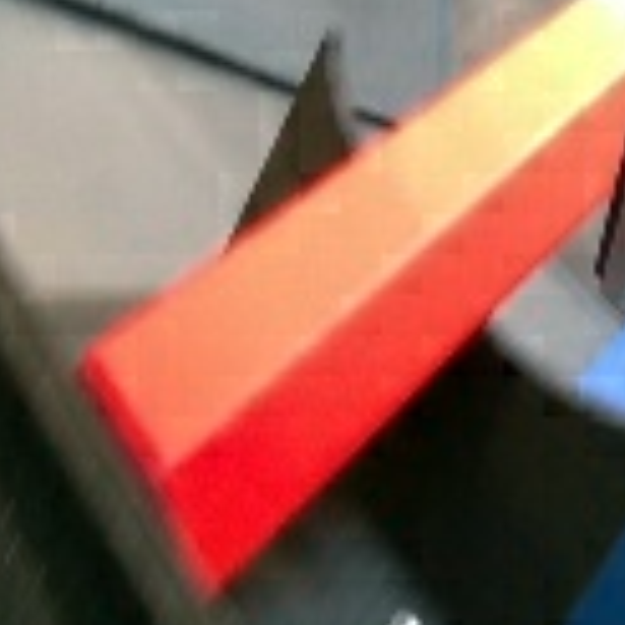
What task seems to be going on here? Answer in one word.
Manipulation

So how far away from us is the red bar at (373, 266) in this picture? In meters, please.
0.148 m

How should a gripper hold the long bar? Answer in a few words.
Across its narrow width, by opposite sides

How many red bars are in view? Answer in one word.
One

